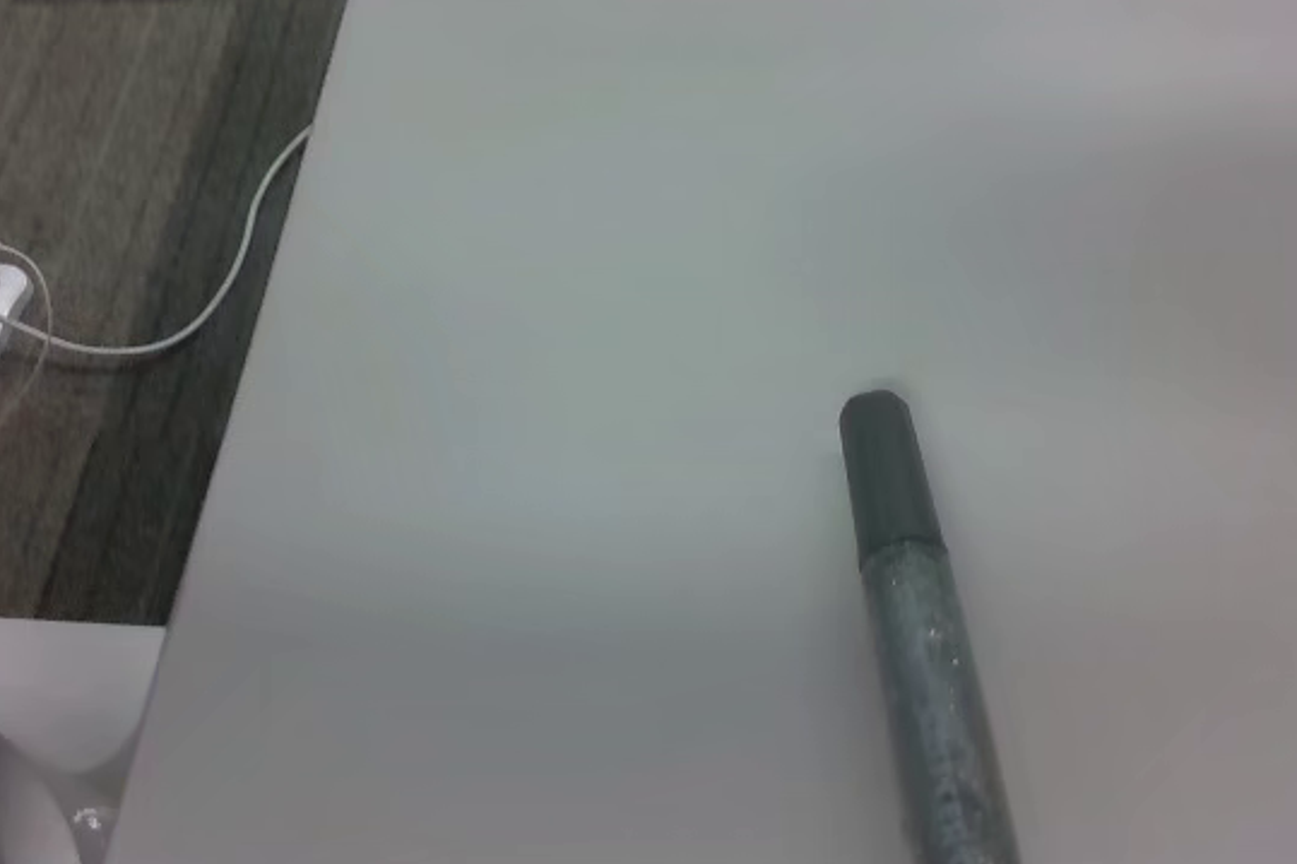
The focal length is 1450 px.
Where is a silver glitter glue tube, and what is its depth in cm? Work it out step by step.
Pixel: (949, 773)
Edges: (879, 657), (966, 638)
Apparent span = √((966 - 879)² + (657 - 638)²) = 89 px
True span ≈ 1.4 cm
Distance from the camera = focal length × true span / apparent span = 1450 × 1.4 / 89 = 22.8 cm
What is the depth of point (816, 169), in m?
0.303
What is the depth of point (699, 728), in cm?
24.2
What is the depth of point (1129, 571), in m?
0.249
